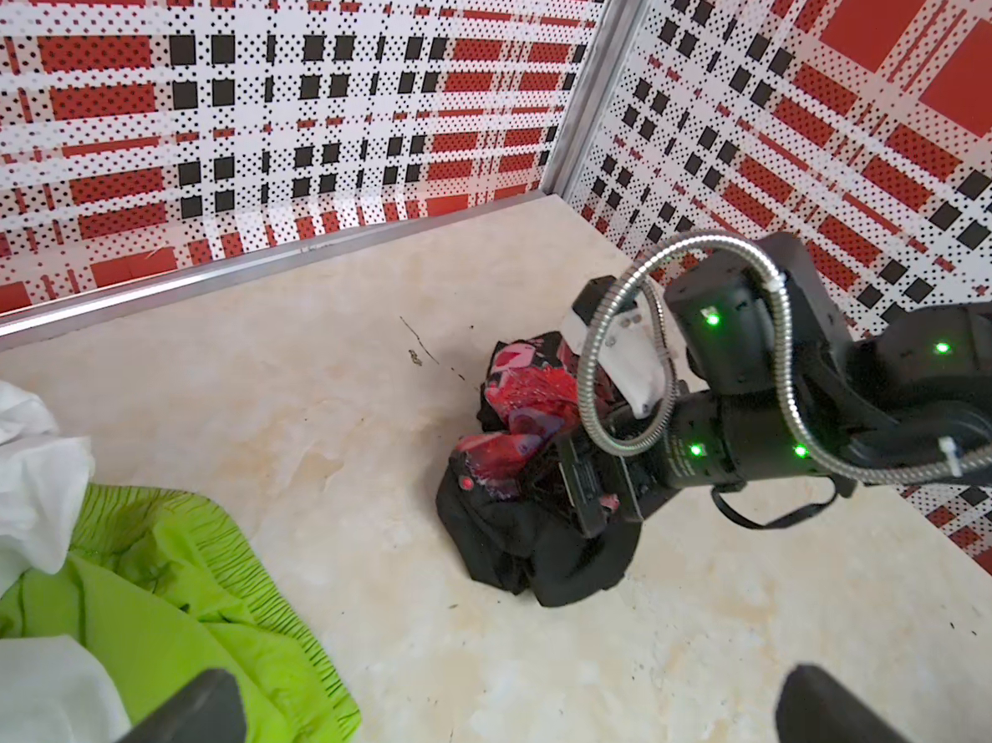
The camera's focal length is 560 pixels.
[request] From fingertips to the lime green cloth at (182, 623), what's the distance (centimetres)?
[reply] 26.7
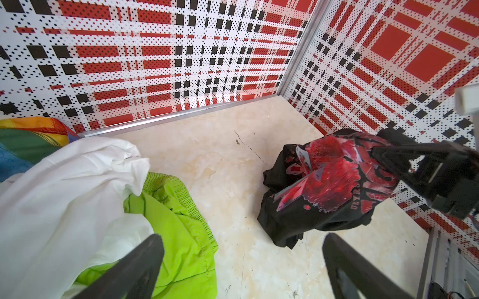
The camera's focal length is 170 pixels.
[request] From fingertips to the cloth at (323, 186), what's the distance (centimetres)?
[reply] 23.7
